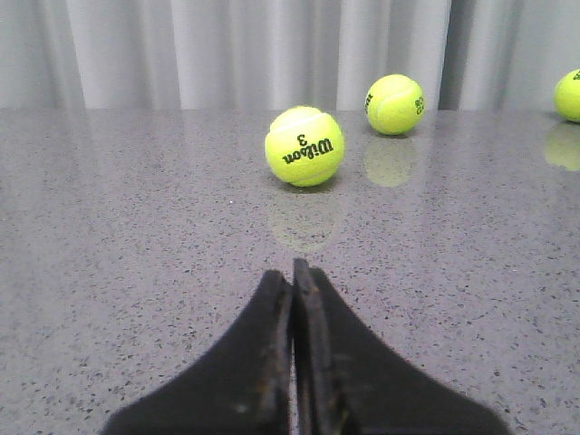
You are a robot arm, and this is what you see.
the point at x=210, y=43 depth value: 632 mm
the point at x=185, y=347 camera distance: 215 mm
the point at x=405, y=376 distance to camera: 67 mm
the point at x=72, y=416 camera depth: 182 mm
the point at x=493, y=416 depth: 57 mm
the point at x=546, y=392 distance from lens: 187 mm
